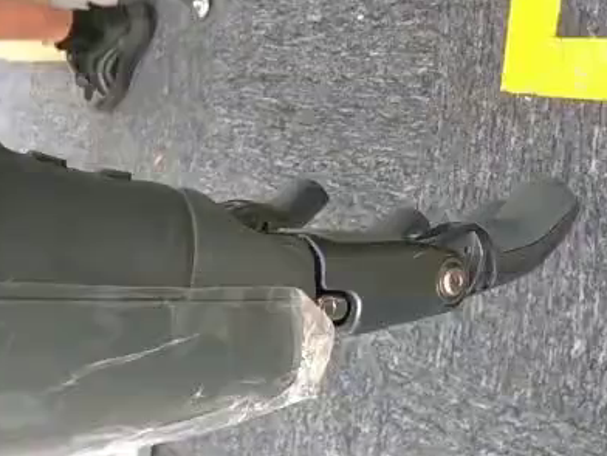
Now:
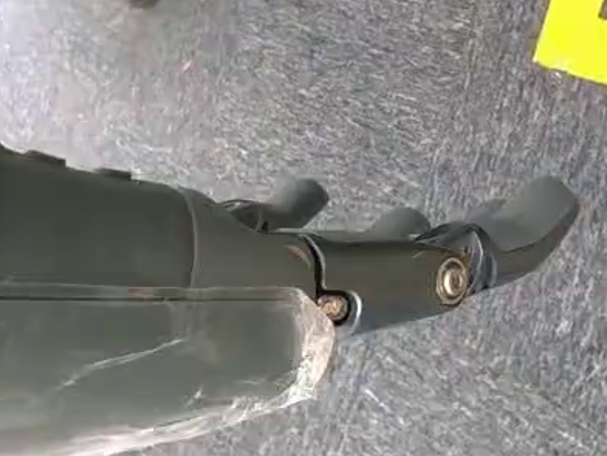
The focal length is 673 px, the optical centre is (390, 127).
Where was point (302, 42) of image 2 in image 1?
[271, 115]
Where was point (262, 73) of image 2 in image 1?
[235, 153]
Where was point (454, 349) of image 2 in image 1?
[471, 394]
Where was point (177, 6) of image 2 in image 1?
[141, 103]
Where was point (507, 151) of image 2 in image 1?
[490, 182]
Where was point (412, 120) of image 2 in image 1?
[392, 169]
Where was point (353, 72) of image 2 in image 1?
[326, 134]
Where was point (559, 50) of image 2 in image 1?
[524, 75]
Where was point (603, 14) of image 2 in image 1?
[559, 33]
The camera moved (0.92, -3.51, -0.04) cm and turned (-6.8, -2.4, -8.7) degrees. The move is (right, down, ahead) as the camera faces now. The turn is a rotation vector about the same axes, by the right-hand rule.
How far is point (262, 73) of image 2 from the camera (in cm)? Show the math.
Same point in image 1: (235, 153)
Lens distortion: small
With the camera's turn undone = (235, 153) rotated by (6.8, 2.4, 8.7) degrees = (268, 52)
Disparity in y = 52 - 73 = -21 px
Pixels from centre = 52 - 127 = -75 px
Depth = (focal length * move down - pixels from centre * move ahead) / disparity = (673 * (-3.51) - (-75) * (-0.04)) / (-21) = (-2362.23 - 3) / (-21) = -2365.23 / (-21) = 112.6 cm
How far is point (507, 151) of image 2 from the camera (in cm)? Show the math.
Same point in image 1: (490, 182)
Lens distortion: small
With the camera's turn undone = (490, 182) rotated by (6.8, 2.4, 8.7) degrees = (515, 119)
Disparity in y = 119 - 151 = -32 px
Pixels from centre = 119 - 127 = -8 px
Depth = (focal length * move down - pixels from centre * move ahead) / disparity = (673 * (-3.51) - (-8) * (-0.04)) / (-32) = (-2362.23 - 0.32) / (-32) = -2362.55 / (-32) = 73.8 cm
